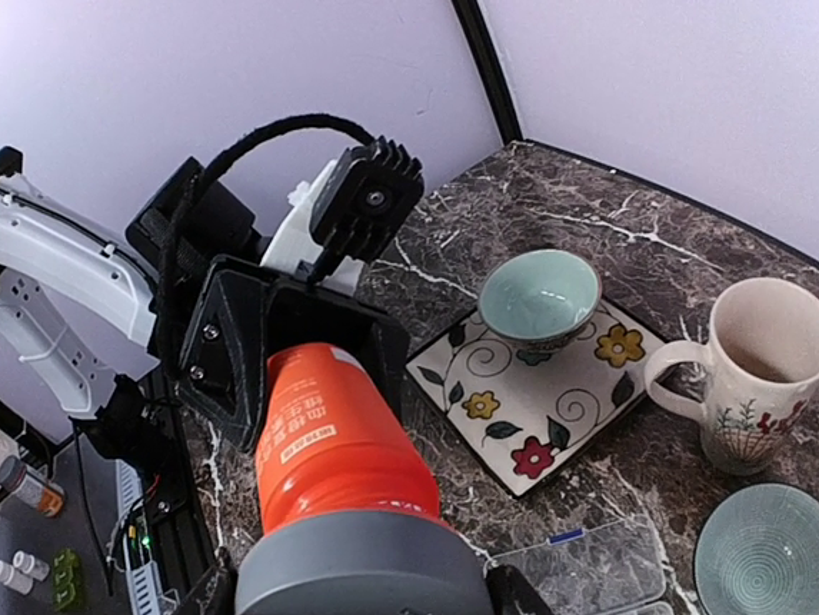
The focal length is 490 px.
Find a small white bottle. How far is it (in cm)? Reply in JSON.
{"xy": [16, 579], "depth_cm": 52.4}
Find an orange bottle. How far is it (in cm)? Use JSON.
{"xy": [336, 451], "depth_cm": 12.9}
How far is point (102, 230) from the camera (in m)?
0.33
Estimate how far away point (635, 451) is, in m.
0.36
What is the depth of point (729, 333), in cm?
27.2
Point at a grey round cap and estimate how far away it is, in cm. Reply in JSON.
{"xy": [359, 597], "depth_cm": 7.1}
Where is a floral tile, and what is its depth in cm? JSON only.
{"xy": [526, 411], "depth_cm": 42.9}
